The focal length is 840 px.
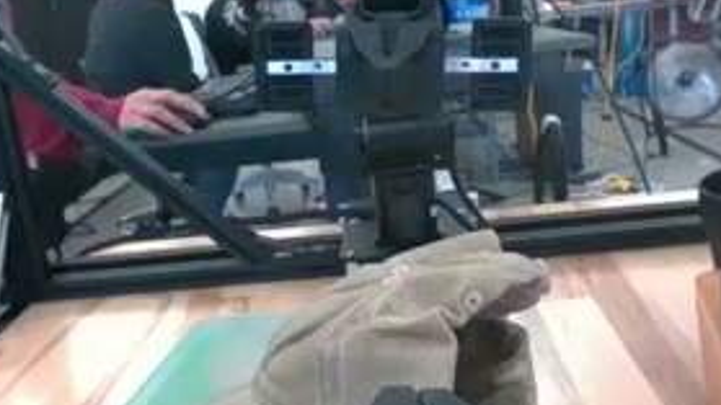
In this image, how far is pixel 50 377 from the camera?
0.606 m

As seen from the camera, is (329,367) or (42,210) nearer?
(329,367)

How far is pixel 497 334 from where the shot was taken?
0.337 metres

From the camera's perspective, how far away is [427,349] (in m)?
0.298

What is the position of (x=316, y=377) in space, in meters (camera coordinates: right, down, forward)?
(-0.017, 0.069, 0.323)

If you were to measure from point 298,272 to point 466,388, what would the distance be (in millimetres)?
466

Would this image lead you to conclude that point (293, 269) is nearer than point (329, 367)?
No

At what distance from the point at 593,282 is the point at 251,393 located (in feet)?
1.304

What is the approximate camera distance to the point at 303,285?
75.6 cm

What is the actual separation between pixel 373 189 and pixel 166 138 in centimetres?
59.3

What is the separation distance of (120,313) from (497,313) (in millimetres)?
483

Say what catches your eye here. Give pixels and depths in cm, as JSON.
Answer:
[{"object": "table", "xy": [606, 377], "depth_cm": 52.2}, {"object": "tan cap", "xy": [334, 385], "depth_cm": 31.3}]

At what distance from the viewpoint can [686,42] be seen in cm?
443.1

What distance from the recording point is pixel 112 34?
2.681 m

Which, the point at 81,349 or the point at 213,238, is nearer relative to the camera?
the point at 81,349

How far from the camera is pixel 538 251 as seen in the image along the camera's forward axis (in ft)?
2.527

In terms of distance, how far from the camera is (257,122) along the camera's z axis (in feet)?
4.330

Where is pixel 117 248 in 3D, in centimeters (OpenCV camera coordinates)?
(-25.2, 4.9, 86.4)
